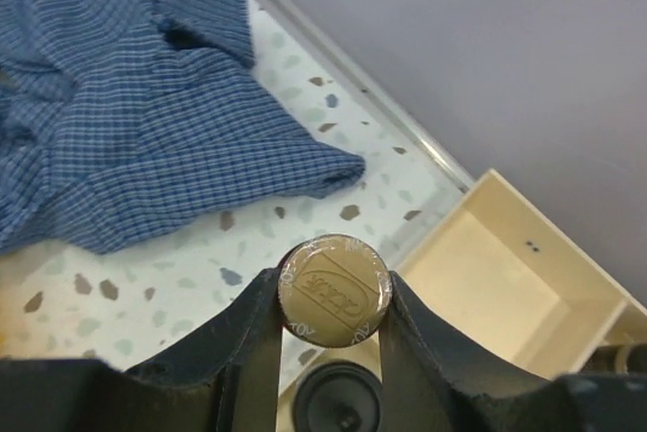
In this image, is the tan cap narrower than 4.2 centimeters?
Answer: Yes.
